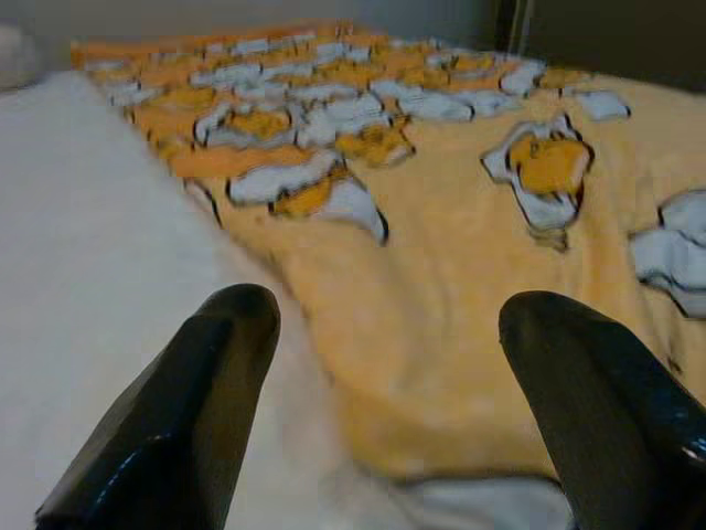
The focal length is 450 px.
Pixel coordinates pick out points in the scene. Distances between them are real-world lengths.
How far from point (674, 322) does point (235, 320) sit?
1.201ft

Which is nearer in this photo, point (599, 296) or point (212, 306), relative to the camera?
point (212, 306)

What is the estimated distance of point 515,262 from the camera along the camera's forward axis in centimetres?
36.1

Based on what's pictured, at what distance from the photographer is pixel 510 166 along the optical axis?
50.1cm

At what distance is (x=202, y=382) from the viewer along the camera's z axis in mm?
64

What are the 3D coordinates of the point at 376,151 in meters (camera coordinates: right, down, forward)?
(0.021, -0.141, 0.550)

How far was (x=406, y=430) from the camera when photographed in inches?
9.31

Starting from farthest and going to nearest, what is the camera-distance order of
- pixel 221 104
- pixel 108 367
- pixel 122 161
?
pixel 221 104 → pixel 122 161 → pixel 108 367

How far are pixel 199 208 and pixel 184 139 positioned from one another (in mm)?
186

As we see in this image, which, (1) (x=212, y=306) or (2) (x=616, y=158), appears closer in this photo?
(1) (x=212, y=306)

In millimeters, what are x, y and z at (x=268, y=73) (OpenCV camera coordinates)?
(-181, -386, 890)

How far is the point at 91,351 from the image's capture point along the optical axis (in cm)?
31.3

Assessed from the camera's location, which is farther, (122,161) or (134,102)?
(134,102)

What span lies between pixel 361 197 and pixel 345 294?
172mm

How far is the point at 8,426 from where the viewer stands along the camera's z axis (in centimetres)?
26.5

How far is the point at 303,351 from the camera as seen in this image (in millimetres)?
308

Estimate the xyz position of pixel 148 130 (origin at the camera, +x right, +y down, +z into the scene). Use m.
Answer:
(-0.302, -0.195, 0.638)

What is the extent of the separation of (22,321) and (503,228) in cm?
39.8

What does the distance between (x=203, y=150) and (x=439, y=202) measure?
314mm

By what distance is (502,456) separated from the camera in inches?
9.53

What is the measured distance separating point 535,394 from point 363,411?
0.526 ft

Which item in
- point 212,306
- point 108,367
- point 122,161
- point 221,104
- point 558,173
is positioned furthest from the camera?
point 221,104

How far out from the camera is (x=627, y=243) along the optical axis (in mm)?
386
